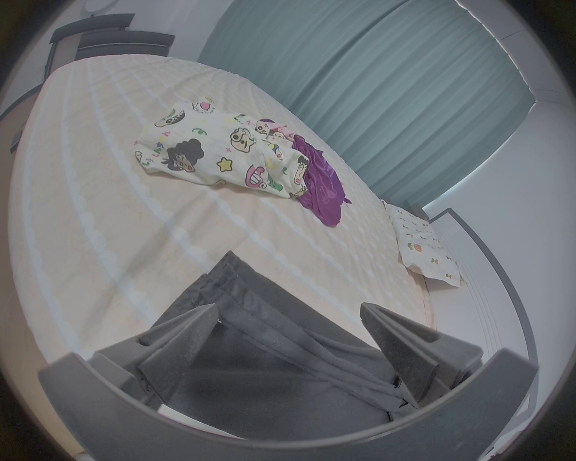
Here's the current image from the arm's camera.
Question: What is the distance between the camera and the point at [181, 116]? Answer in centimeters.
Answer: 16.9 cm.

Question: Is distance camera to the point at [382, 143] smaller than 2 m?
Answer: yes

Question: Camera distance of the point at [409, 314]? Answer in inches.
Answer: The depth is 16.0 in.

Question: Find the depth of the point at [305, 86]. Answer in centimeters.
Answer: Maybe 111.8 cm.

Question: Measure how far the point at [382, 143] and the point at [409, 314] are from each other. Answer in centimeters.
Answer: About 138.8 cm apart.

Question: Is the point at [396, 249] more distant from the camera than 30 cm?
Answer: yes

